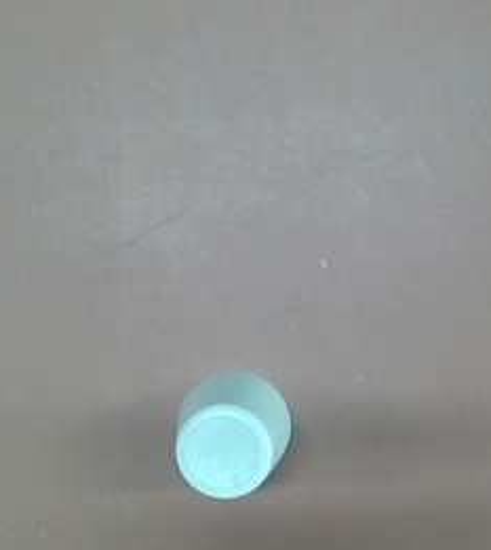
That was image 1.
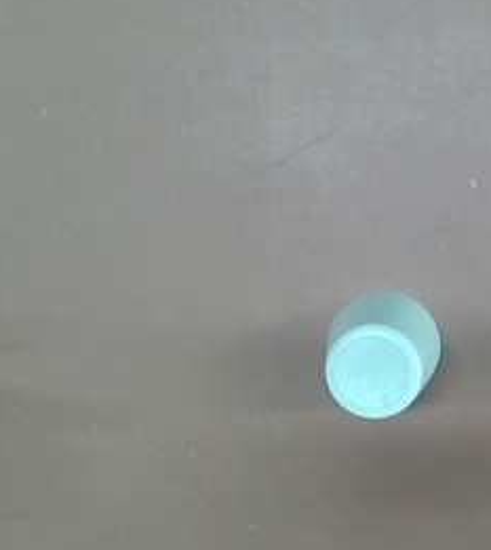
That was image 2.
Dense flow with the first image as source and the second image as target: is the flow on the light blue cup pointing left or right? right
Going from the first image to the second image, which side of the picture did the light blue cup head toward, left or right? right
